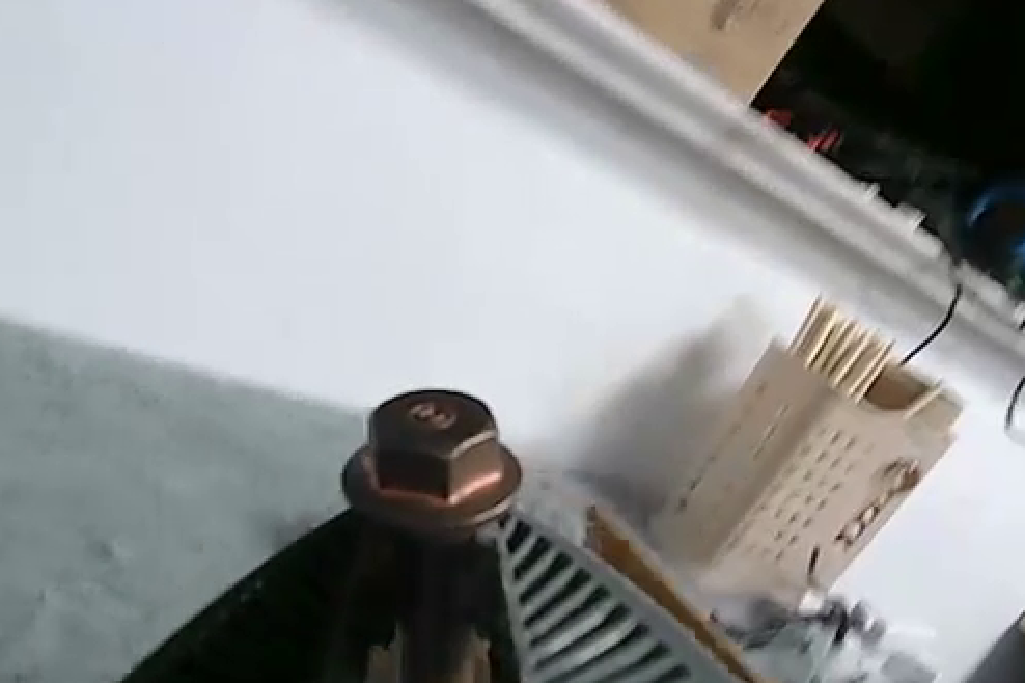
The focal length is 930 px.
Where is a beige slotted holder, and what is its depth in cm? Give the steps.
Location: (806, 472)
Opposite edges: (731, 588), (868, 382)
Apparent size = sqrt((868 - 731)^2 + (588 - 382)^2) = 247 px
Real size: about 17.1 cm
Distance = focal length * real size / apparent size = 930 * 17.1 / 247 = 64.4 cm
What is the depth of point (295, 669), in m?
0.10
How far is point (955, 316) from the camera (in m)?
0.79
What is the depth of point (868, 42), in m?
0.89
